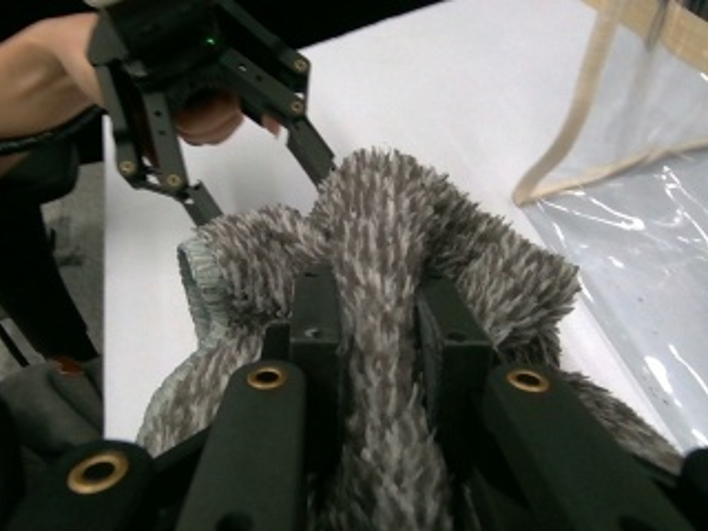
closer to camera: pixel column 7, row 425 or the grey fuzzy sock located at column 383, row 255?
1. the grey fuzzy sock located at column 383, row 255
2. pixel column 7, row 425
1. the grey fuzzy sock located at column 383, row 255
